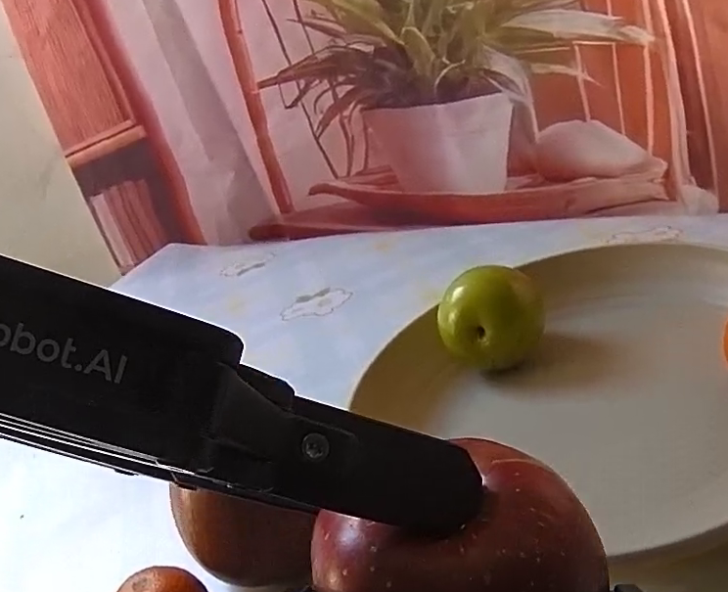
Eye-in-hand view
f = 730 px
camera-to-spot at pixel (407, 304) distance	41.3 cm
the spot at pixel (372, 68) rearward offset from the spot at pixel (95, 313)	51.6 cm
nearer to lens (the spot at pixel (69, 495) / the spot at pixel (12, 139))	The spot at pixel (69, 495)
